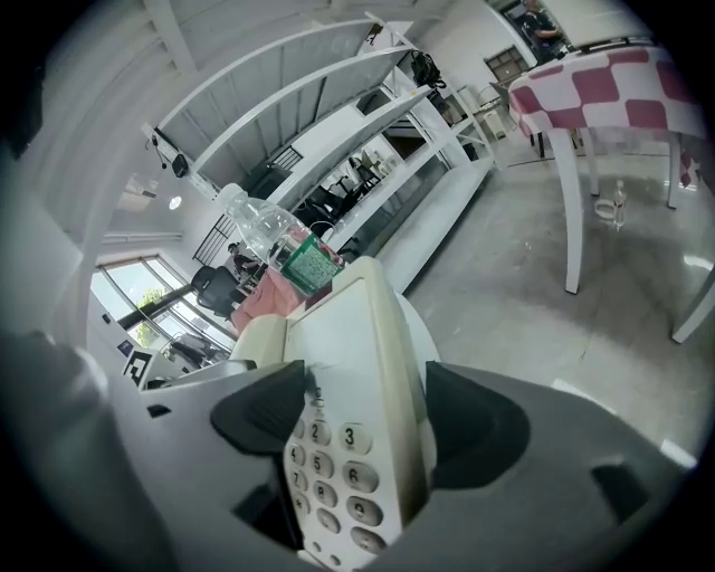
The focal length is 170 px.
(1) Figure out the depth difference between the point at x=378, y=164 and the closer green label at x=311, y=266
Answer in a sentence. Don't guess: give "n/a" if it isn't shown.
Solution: The front-to-back separation from the green label at x=311, y=266 back to the point at x=378, y=164 is 3.362 meters.
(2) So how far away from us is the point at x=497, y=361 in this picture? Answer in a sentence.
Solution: The z-distance from the camera to the point at x=497, y=361 is 0.544 meters.
